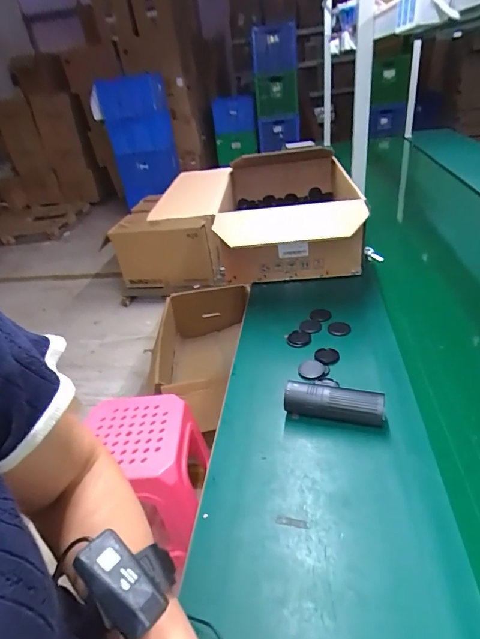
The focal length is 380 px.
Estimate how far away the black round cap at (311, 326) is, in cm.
89.9
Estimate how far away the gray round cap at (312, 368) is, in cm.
77.5
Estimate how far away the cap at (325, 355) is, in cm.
80.2
